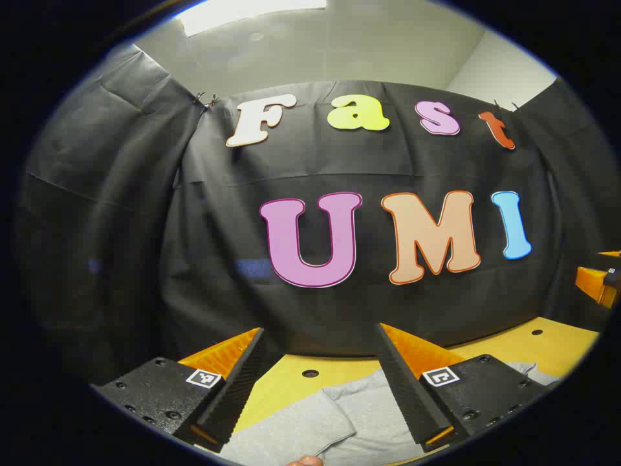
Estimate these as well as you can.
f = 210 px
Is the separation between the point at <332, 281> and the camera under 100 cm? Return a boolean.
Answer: true
